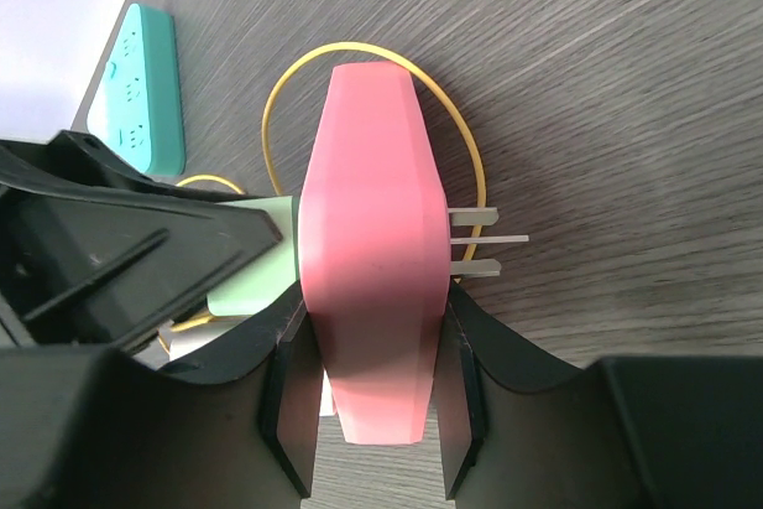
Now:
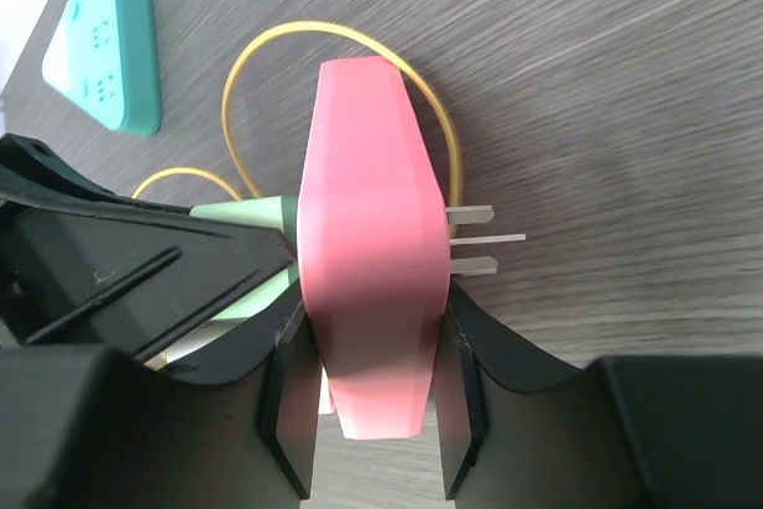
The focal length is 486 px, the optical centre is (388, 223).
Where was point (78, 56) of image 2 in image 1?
[115, 109]
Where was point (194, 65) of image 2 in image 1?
[210, 111]
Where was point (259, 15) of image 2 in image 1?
[259, 64]
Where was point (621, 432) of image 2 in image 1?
on the gripper
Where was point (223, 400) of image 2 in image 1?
on the gripper
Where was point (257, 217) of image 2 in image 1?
moved
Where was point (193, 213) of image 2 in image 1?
moved
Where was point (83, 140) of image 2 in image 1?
hidden
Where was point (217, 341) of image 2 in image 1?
on the gripper
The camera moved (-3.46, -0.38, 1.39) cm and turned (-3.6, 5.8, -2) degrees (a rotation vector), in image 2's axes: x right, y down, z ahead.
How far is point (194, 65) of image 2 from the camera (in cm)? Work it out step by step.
In image 1: (210, 111)
Lens distortion: small
Without the rotation = (210, 111) rotated by (3.6, -5.8, 2) degrees = (153, 65)
Shift in x = 153 - 194 = -41 px
Pixels from centre = 153 - 388 = -235 px
Depth = (focal length * move right - pixels from centre * move ahead) / shift = (486 * (-3.46) - (-235) * 1.39) / (-41) = (-1681.56 - (-326.65)) / (-41) = -1354.91 / (-41) = 33.0 cm
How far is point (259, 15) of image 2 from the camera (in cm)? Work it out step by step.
In image 1: (259, 64)
Lens distortion: small
Without the rotation = (259, 64) rotated by (3.6, -5.8, 2) degrees = (207, 18)
Shift in x = 207 - 259 = -52 px
Pixels from centre = 207 - 388 = -181 px
Depth = (focal length * move right - pixels from centre * move ahead) / shift = (486 * (-3.46) - (-181) * 1.39) / (-52) = (-1681.56 - (-251.59)) / (-52) = -1429.97 / (-52) = 27.5 cm
